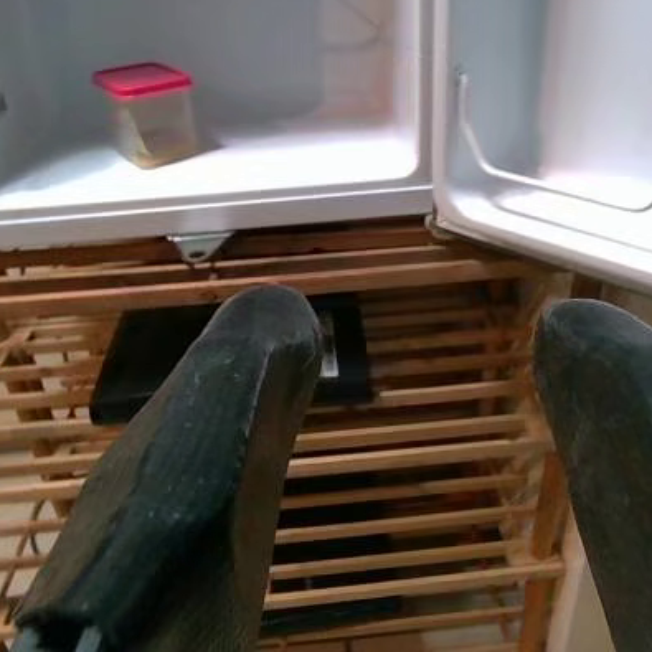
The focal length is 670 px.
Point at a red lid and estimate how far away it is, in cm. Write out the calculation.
Location: (142, 80)
Edge pixels: (100, 86), (185, 73)
Apparent size = sqrt((185 - 100)**2 + (86 - 73)**2) = 86 px
True size ~ 6.8 cm
Depth = focal length * true size / apparent size = 670 * 6.8 / 86 = 53.0 cm
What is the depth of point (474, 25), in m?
0.352
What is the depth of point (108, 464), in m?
0.063
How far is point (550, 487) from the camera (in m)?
0.659
